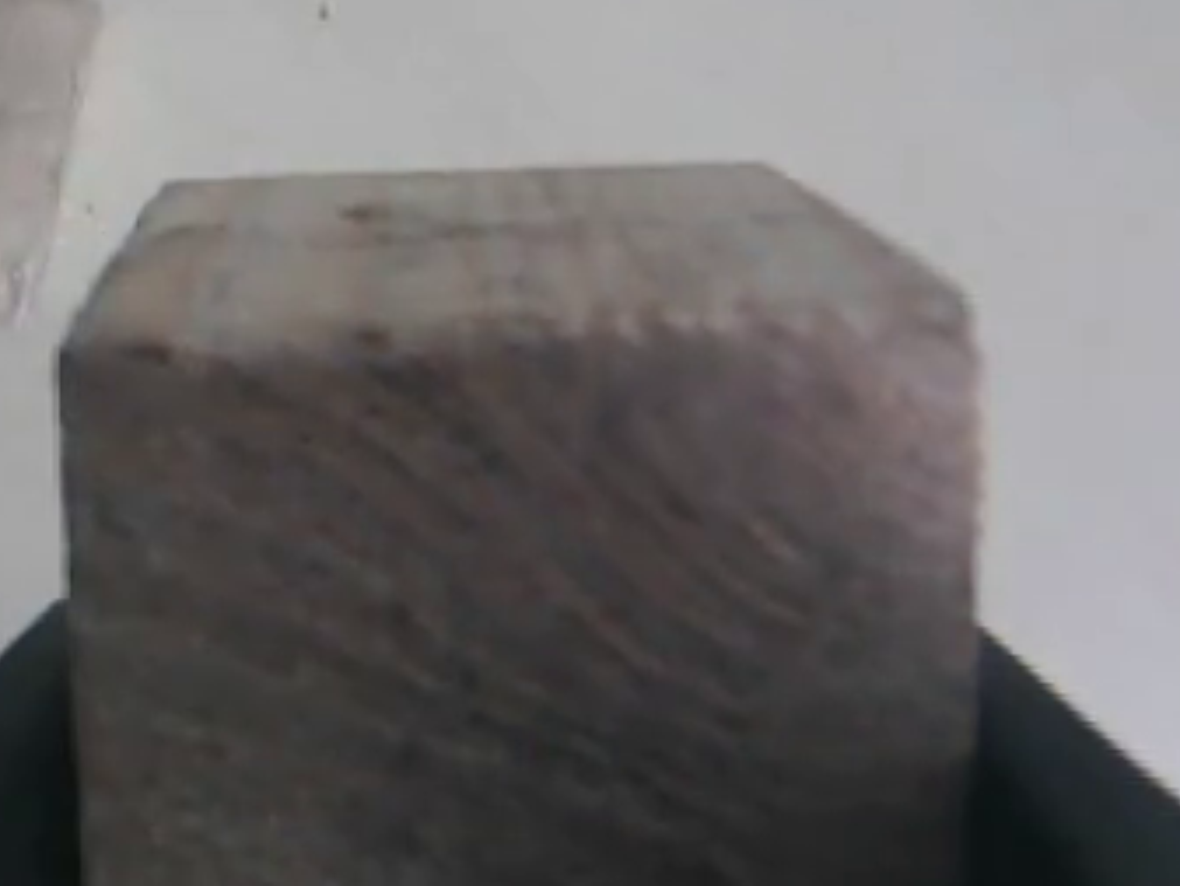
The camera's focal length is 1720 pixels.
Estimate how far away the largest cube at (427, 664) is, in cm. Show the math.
Physical size ≈ 4.6 cm
Edges: (76, 675), (975, 648)
Size in pixels = √((975 - 76)² + (675 - 648)²) = 899 px
Depth = focal length · physical size / size in pixels = 1720 · 4.6 / 899 = 8.8 cm
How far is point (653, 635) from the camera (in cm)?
8.8
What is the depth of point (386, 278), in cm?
9.6
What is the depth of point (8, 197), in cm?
21.0
